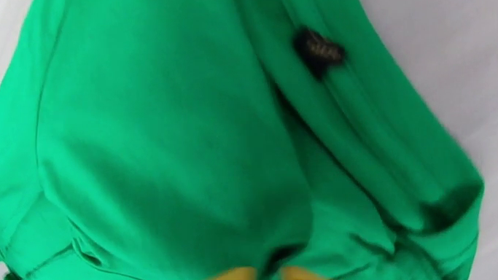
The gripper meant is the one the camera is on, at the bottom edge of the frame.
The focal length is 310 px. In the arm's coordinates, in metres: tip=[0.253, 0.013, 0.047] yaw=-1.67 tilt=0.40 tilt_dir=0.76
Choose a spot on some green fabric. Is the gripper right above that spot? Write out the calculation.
Green fabric: at (166, 147)
Where the gripper would land: (302, 233)
Error right in the picture: about -0.056 m
Error up in the picture: about 0.034 m
Picture right, in the arm's axes = (cos(yaw), sin(yaw)) = (cos(-1.67), sin(-1.67)) = (-0.099, -0.995)
Picture up, in the arm's axes = (-sin(yaw), cos(yaw)) = (0.995, -0.099)
Move = error right * picture right + error up * picture up = -0.056 * (-0.099, -0.995) + 0.034 * (0.995, -0.099) = (0.039, 0.052) m
Target = tip + move = (0.253, 0.013) + (0.039, 0.052) = (0.292, 0.065) m
Length of the move = sqrt(0.039^2 + 0.052^2) = 0.065 m
Lined up (within 0.02 m)? 0.065 >= 0.02, so no
